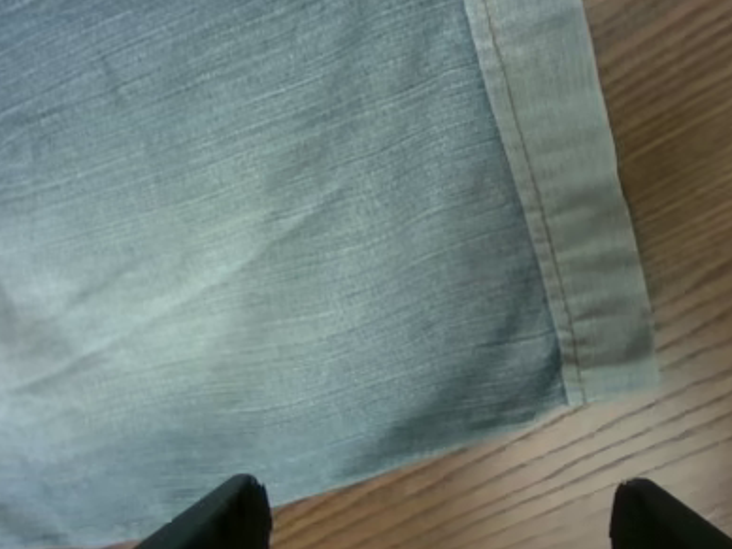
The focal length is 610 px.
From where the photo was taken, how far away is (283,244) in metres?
0.241

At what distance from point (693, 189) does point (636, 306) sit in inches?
1.83

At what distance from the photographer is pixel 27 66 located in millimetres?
240

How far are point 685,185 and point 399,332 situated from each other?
118 millimetres

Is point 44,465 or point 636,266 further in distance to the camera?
point 44,465

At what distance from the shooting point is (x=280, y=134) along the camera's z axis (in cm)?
22.6

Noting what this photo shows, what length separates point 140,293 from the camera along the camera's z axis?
0.265m

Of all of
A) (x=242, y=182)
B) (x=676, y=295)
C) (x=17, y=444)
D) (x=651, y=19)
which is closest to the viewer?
(x=651, y=19)

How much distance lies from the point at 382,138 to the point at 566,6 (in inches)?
2.92

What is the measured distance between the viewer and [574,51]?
192 millimetres

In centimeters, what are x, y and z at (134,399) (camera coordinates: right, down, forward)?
(-10.2, 5.6, 28.5)

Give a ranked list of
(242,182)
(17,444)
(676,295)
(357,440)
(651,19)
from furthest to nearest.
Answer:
(17,444) → (357,440) → (242,182) → (676,295) → (651,19)

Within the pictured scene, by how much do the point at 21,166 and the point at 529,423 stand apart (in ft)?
0.740

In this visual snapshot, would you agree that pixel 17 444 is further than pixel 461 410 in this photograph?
Yes

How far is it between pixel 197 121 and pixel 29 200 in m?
0.083

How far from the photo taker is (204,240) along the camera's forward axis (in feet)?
0.816

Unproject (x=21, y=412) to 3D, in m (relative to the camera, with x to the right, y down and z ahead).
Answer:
(-0.159, 0.065, 0.303)

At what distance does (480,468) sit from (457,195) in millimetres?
119

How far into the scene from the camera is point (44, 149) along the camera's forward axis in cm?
25.1

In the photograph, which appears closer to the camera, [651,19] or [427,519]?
[651,19]

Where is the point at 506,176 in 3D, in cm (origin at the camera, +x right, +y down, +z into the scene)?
(5.0, -3.4, 21.1)

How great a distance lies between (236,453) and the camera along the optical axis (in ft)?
0.929

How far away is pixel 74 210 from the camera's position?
0.845ft
